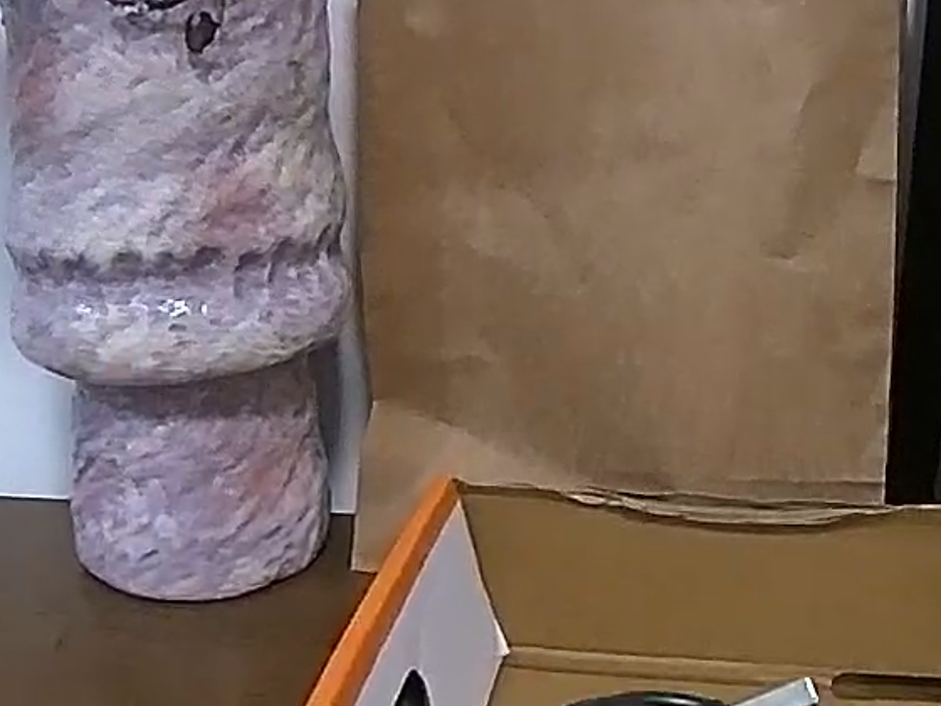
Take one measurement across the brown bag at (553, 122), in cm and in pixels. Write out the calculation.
True size ≈ 20.8 cm
Edge pixels: (356, 122), (896, 124)
Apparent size = √((896 - 356)² + (124 - 122)²) = 540 px
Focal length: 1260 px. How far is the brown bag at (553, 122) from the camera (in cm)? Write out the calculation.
Distance = focal length · true size / apparent size = 1260 · 20.8 / 540 = 48.5 cm
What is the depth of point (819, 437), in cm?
46.9
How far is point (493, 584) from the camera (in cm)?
42.8
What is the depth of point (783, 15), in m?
0.430
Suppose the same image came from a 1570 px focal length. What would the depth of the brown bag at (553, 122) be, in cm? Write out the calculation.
Distance = focal length · true size / apparent size = 1570 · 20.8 / 540 = 60.5 cm
